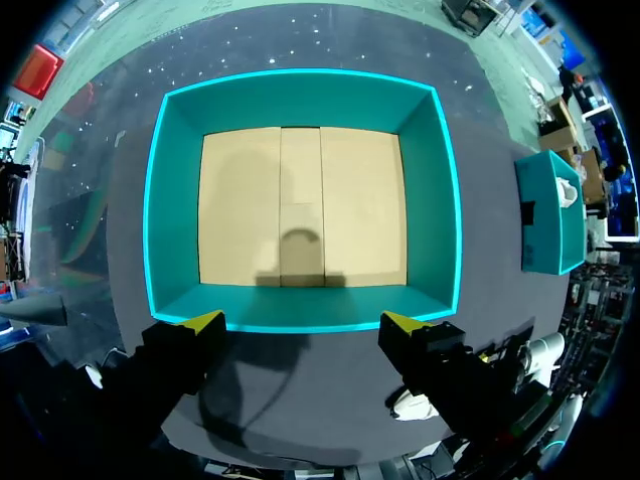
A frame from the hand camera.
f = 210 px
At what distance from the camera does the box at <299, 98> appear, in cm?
24.7 cm

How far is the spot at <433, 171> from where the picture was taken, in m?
0.252 m

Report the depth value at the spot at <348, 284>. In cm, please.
33.8 cm

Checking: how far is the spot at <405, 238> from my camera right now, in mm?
346 mm

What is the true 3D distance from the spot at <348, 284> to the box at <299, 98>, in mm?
292 mm

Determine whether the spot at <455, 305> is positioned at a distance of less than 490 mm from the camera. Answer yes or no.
yes

